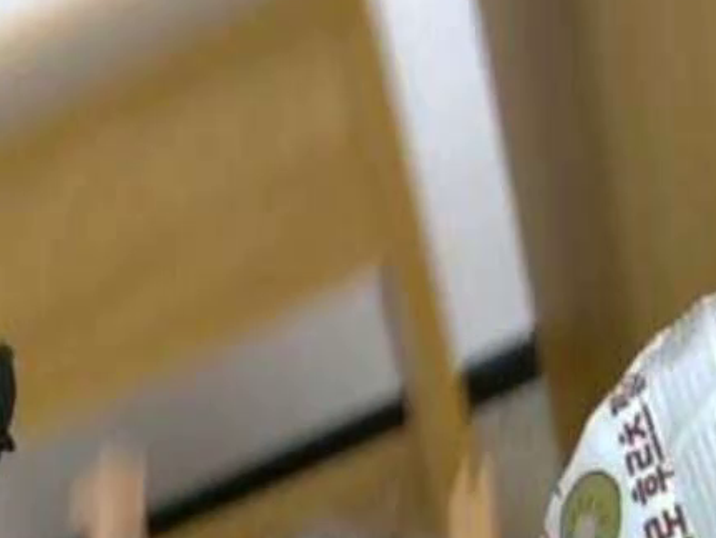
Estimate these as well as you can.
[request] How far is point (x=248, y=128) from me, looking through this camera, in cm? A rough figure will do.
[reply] Estimated at 30 centimeters.
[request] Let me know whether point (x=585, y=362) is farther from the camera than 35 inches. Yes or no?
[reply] No
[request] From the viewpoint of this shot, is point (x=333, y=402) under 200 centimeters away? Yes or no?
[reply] Yes
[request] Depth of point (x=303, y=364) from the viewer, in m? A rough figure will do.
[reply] The camera is 0.87 meters from point (x=303, y=364).
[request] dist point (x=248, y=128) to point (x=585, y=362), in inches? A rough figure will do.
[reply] That's roughly 10 inches.
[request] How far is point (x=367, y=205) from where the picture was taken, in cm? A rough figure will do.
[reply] 31 centimeters.
